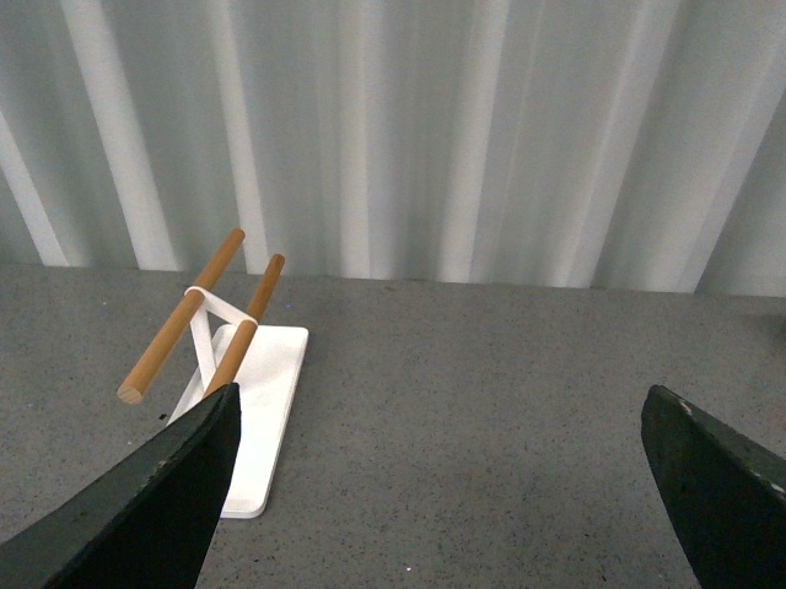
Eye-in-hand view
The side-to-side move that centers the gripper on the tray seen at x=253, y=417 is 5 in to the left.
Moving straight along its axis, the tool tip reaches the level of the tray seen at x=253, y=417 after 10 in.
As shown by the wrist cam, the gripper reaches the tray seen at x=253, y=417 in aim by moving down.
